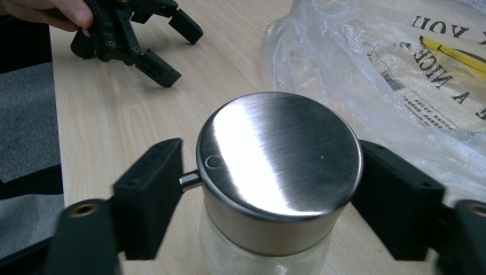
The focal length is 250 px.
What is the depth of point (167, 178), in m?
0.078
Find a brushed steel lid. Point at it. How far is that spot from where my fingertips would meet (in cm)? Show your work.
Where the fingertips would meet: at (262, 152), depth ≈ 11.2 cm
Brushed steel lid: at (279, 150), depth ≈ 6.6 cm
Forward = object depth - fingertip depth = 6.6 - 11.2 = -4.6 cm
Right of the fingertips ≈ 0.1 cm
Down from the fingertips ≈ -0.3 cm
Total distance = √(forward² + right² + down²) = √((-4.6)² + 0.1² + (-0.3)²) = 4.6 cm
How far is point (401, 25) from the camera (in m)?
0.316
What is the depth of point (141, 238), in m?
0.066
